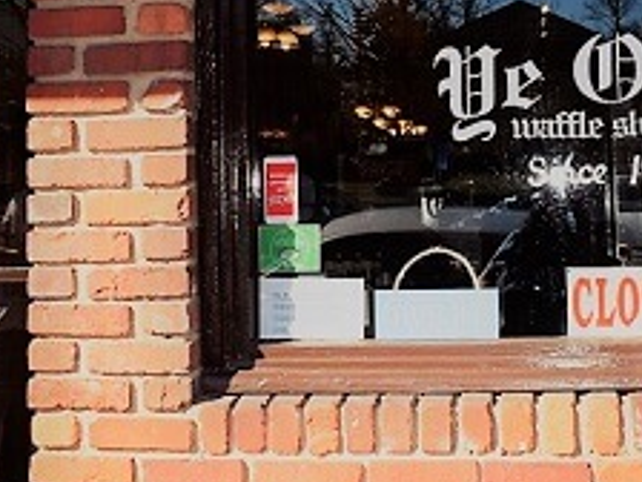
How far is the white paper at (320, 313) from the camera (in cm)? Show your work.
Edges: (257, 308), (368, 308)
Physical size ≈ 28.1 cm
Size in the image = 368 - 257 = 111 px
Focal length ≈ 1240 px
Distance = focal length * physical size / size in the image = 1240 * 28.1 / 111 = 313.9 cm
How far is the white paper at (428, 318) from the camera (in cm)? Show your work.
Edges: (372, 315), (500, 314)
Physical size ≈ 32.5 cm
Size in the image = sqrt((500 - 372)^2 + (315 - 314)^2) = 128 px
Distance = focal length * physical size / size in the image = 1240 * 32.5 / 128 = 314.8 cm
